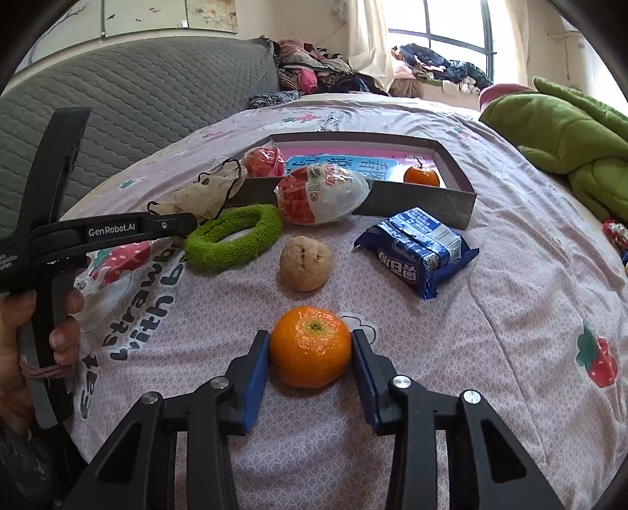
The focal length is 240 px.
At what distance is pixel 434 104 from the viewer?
1039mm

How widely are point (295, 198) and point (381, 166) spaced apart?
0.19 metres

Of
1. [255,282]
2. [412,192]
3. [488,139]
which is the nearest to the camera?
[255,282]

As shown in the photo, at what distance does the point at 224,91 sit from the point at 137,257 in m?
1.22

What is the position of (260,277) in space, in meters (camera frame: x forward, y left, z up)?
(0.158, 0.034, -0.002)

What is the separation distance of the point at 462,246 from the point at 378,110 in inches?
28.88

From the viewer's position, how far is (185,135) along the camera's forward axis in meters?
0.78

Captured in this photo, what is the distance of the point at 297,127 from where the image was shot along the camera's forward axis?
51.4 centimetres

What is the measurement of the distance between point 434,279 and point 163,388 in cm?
17.1

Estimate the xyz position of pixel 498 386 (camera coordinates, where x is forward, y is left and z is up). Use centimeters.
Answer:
(9.0, -10.0, -6.0)

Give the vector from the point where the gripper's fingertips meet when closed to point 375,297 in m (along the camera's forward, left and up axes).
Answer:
(0.015, -0.038, 0.022)

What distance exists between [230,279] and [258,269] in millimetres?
21

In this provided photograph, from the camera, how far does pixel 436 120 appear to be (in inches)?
21.07

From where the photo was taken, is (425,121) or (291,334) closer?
(291,334)

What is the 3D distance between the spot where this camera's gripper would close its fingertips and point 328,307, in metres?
0.02

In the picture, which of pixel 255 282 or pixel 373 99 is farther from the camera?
pixel 373 99

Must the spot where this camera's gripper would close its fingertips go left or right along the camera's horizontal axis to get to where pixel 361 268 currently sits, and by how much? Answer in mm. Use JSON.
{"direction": "right", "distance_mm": 32}

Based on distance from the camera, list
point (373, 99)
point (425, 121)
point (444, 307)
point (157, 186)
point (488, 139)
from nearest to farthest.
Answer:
1. point (444, 307)
2. point (157, 186)
3. point (488, 139)
4. point (425, 121)
5. point (373, 99)

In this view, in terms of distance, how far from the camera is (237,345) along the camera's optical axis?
0.424ft

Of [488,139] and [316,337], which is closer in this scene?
[316,337]

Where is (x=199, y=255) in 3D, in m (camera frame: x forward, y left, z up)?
(0.159, 0.080, 0.014)

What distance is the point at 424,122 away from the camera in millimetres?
517

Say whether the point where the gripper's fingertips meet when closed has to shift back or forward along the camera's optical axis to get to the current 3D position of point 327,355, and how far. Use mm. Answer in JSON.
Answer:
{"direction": "back", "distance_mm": 31}

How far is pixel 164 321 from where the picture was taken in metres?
0.14

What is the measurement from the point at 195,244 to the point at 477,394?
188 mm

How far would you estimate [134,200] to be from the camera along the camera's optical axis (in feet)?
1.06

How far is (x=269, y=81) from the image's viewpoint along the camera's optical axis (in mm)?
1267
